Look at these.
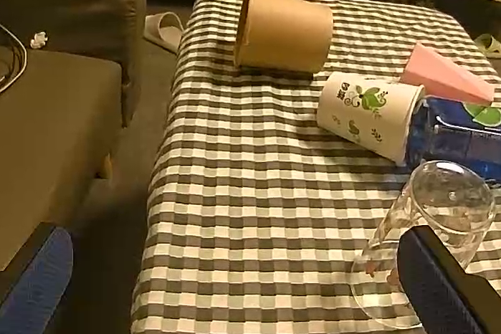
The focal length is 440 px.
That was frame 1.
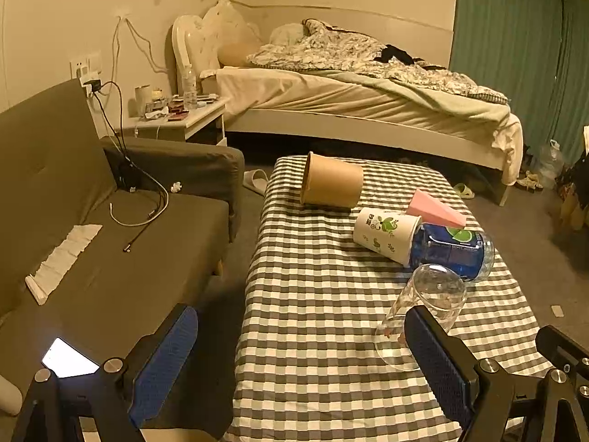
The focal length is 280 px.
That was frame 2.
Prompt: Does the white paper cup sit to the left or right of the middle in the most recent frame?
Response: right

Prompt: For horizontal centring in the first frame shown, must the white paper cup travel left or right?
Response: left

